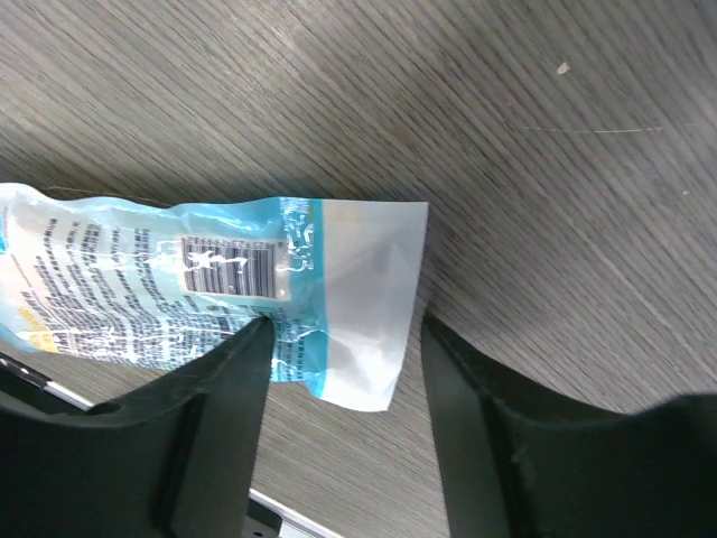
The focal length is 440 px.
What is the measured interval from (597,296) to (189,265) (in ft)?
0.397

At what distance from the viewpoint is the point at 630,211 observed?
0.112 metres

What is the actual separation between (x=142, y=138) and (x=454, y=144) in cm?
8.5

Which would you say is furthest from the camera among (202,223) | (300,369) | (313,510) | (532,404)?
(313,510)

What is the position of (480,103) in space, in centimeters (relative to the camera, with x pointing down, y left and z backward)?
(-4.0, -3.0, -10.2)

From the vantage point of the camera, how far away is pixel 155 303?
0.140m

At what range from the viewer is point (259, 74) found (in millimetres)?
106

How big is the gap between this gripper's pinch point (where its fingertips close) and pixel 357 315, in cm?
1.5

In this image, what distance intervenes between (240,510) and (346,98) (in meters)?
0.105

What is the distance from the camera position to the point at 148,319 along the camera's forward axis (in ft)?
0.486

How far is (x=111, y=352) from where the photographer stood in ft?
0.524

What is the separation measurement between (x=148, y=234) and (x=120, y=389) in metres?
0.116

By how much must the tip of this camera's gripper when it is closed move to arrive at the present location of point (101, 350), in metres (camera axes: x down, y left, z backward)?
(0.010, 0.090, -0.010)

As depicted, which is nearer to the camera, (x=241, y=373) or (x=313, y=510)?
(x=241, y=373)

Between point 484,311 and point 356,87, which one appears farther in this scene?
point 484,311

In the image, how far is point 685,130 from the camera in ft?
0.323

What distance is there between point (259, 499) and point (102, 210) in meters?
0.203

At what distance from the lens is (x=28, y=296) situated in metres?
0.145

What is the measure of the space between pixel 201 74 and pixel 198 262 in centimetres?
5.0

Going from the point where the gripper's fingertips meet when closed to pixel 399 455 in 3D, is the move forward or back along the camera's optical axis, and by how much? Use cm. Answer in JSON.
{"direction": "forward", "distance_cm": 5.6}

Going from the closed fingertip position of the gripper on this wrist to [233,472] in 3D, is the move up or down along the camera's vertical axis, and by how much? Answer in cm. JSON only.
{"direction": "down", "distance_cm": 2.9}

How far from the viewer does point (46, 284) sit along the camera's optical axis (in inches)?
5.48

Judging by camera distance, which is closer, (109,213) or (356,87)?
(356,87)

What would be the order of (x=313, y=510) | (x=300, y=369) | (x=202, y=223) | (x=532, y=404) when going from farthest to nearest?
1. (x=313, y=510)
2. (x=300, y=369)
3. (x=202, y=223)
4. (x=532, y=404)

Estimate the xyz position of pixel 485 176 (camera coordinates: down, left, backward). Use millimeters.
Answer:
(-25, -34, -113)

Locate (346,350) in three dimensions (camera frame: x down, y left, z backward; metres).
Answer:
(0.025, 0.002, -0.143)

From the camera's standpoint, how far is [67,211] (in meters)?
0.130
